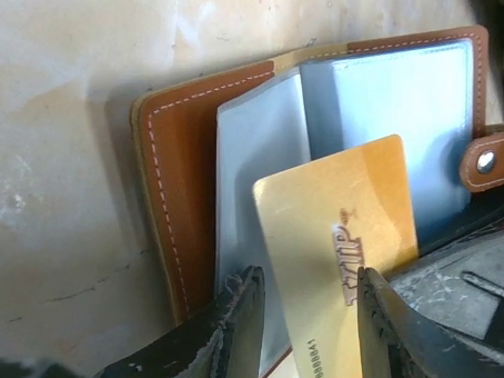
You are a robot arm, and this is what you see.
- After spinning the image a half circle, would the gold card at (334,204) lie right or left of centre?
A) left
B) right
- A) left
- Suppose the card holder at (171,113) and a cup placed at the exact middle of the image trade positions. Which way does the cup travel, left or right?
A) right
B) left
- B) left
